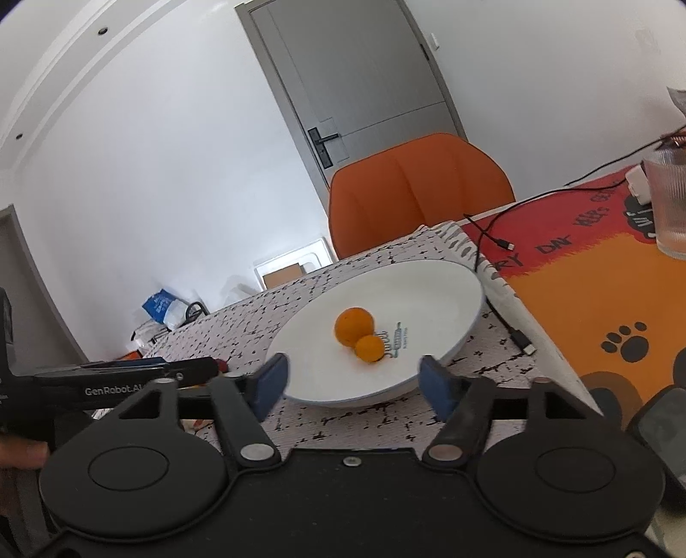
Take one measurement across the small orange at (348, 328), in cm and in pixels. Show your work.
Physical span ~ 3.9 cm
Edge pixels: (336, 337), (370, 314)
Span in the image = sqrt((370 - 336)**2 + (337 - 314)**2) = 41 px
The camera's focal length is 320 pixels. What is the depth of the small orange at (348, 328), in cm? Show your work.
Depth = focal length * physical span / span in the image = 320 * 3.9 / 41 = 30.4 cm
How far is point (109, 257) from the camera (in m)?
1.849
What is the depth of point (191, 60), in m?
1.381
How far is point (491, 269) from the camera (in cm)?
31.4
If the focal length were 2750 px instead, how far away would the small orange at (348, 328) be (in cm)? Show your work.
Depth = focal length * physical span / span in the image = 2750 * 3.9 / 41 = 261.6 cm
